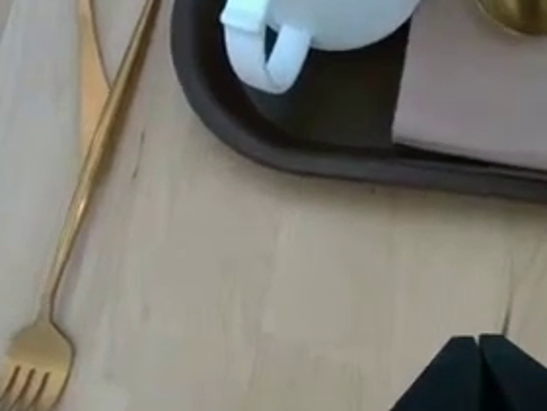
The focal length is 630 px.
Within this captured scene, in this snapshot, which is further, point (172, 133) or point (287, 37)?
point (172, 133)

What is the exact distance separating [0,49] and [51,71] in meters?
0.026

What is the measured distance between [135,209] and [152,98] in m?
0.051

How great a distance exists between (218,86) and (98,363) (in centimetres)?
12.3

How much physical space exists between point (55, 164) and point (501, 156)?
0.189 meters

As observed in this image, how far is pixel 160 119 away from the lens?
0.956ft

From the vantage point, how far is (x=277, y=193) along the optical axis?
272mm

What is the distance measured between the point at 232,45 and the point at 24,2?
5.41 inches

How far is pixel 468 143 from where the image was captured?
256 millimetres

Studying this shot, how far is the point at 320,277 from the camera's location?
25.8 centimetres

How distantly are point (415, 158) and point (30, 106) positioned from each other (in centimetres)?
16.9

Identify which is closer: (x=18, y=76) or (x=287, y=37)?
(x=287, y=37)

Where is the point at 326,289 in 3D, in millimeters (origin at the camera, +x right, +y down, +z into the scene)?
(22, 34, 256)

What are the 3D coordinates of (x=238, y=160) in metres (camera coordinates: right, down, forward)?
(-0.014, -0.019, 0.280)

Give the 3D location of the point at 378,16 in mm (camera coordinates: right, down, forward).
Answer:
(43, -76, 258)

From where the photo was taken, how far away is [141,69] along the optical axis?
300 millimetres

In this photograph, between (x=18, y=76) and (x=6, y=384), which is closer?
(x=6, y=384)

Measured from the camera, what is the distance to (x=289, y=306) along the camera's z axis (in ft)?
0.843

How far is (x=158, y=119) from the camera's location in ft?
0.957

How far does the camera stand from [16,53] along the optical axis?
1.026 feet

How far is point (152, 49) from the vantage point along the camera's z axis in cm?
30.3
